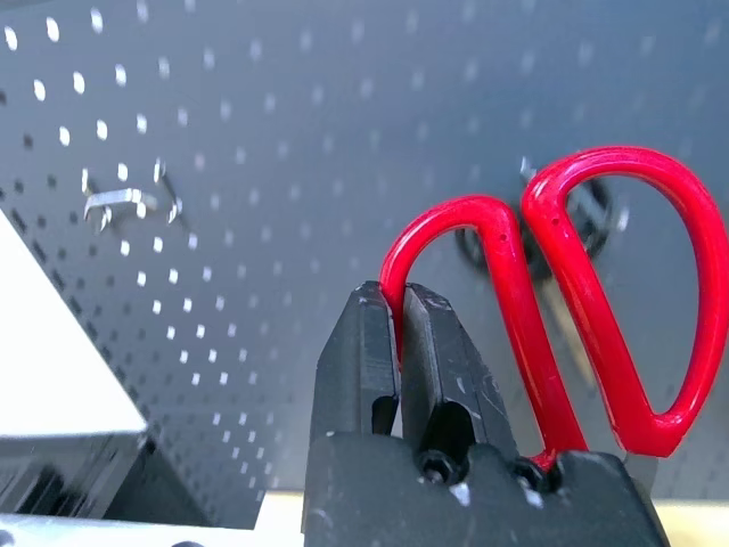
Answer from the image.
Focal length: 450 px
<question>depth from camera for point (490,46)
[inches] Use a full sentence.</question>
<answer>The camera is separated from point (490,46) by 7.5 inches.</answer>
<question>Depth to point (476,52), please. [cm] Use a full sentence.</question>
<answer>Measured from the camera, point (476,52) is 19.3 centimeters away.</answer>
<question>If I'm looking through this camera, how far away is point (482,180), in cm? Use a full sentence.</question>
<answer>Point (482,180) has a depth from the camera of 22.6 centimeters.</answer>
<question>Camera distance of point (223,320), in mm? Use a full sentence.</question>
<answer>Measured from the camera, point (223,320) is 313 millimeters away.</answer>
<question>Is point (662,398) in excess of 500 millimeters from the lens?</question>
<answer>no</answer>
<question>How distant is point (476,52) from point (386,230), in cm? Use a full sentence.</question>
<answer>A straight line from point (386,230) to point (476,52) would be 9.9 centimeters long.</answer>
